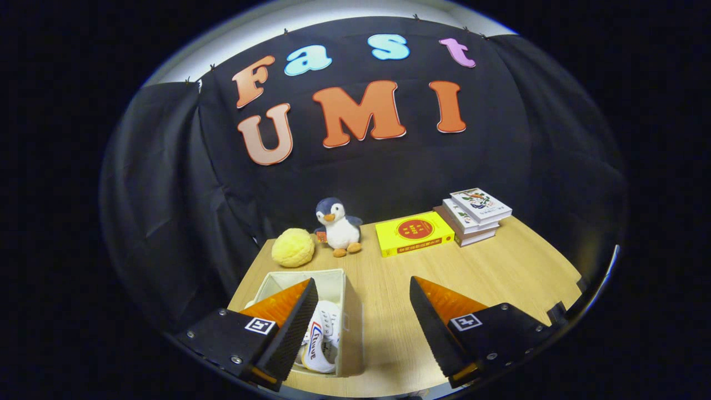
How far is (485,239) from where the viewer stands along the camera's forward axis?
0.54 meters

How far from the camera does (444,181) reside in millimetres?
807

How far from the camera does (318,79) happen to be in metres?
0.59

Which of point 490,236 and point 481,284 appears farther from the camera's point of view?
point 490,236

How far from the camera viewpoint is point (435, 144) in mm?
730

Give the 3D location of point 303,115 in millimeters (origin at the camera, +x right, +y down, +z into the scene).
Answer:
(-255, -460, 671)

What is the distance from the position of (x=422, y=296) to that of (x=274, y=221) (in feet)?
3.17

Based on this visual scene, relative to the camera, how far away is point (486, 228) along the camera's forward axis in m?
0.53

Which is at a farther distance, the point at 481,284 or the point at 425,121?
the point at 425,121

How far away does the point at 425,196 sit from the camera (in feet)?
2.76

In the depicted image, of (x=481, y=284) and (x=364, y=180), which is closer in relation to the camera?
(x=481, y=284)

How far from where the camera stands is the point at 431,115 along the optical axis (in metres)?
0.67

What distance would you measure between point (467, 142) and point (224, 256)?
1.41 meters

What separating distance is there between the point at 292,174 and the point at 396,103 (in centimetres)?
59.6

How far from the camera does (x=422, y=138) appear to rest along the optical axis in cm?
72.0

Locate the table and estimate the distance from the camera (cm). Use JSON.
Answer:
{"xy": [500, 266], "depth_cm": 40.2}

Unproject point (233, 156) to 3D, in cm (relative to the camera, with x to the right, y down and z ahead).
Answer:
(-67.9, -30.4, 75.1)

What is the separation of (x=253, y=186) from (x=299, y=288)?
897 mm
